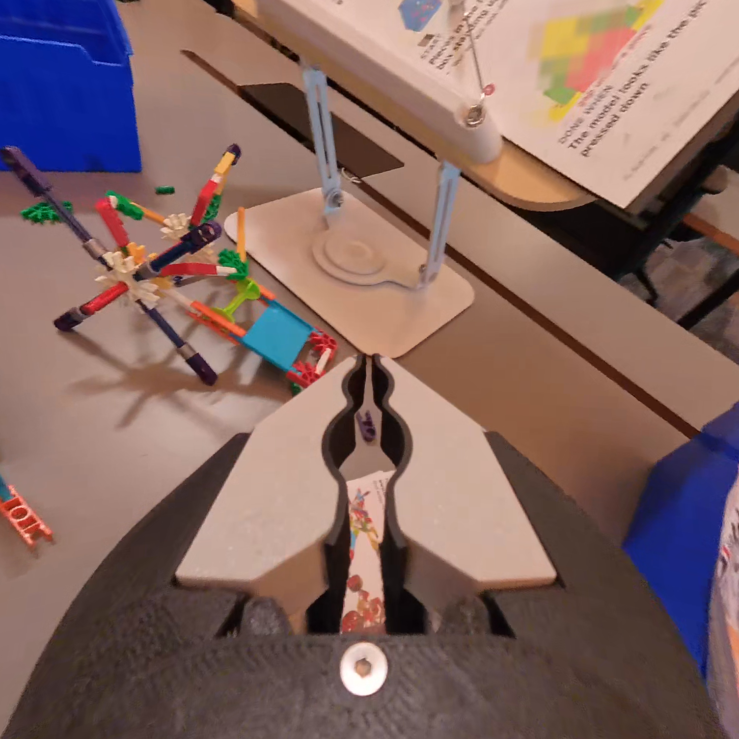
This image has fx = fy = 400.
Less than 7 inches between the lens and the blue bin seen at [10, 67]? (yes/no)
no
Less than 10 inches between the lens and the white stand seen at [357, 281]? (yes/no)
no
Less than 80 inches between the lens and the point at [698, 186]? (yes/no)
yes
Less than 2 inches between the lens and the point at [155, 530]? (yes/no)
no
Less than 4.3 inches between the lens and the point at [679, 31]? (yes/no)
no
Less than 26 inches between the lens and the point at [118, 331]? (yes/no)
yes
